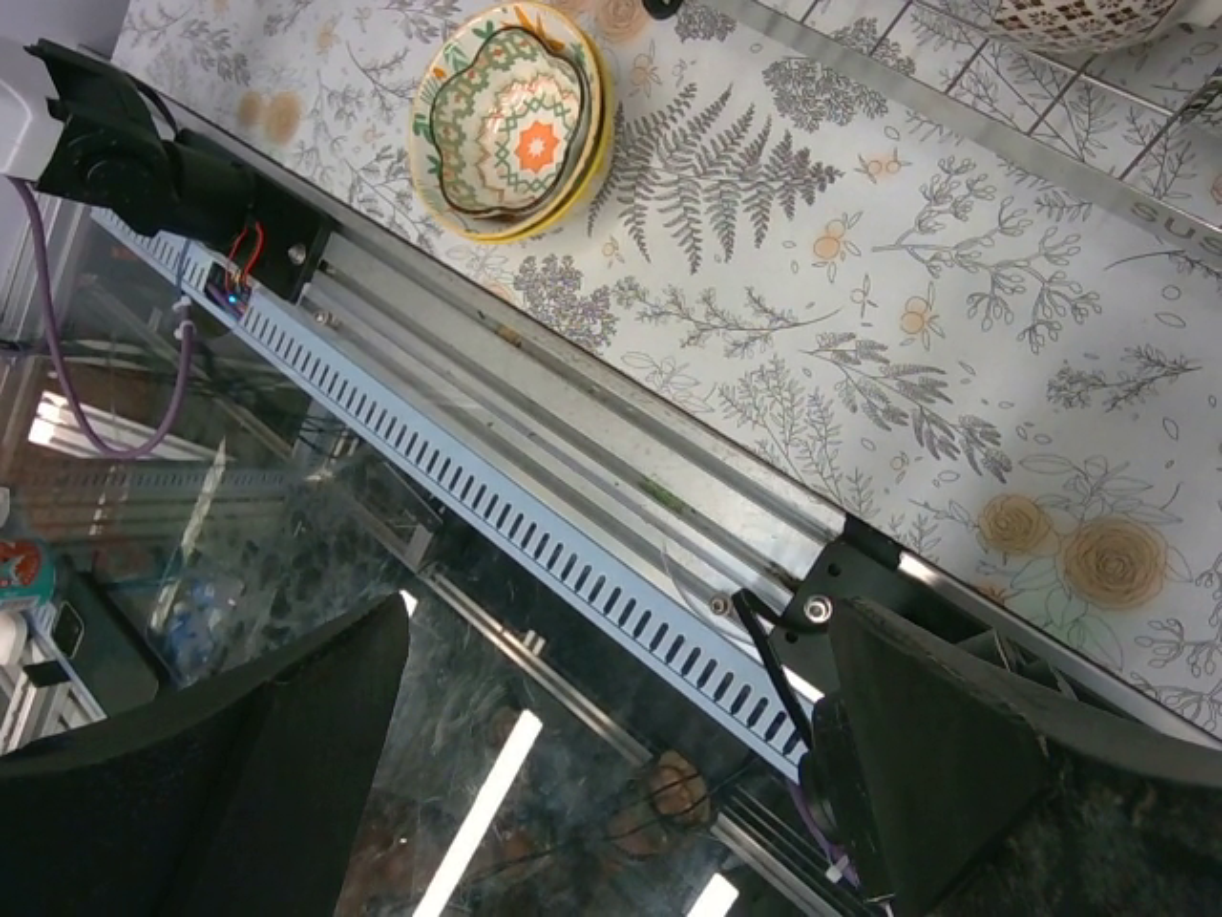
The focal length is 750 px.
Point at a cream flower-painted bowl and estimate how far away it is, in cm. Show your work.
Location: (455, 48)
Opposite edges: (418, 195), (597, 54)
Apparent size = √((597 − 418)² + (195 − 54)²) = 228 px
Actual size ≈ 12.5 cm
Distance from the camera = focal length × actual size / apparent size = 750 × 12.5 / 228 = 41.1 cm
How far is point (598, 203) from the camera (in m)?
0.44
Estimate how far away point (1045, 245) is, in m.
0.33
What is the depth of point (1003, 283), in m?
0.34
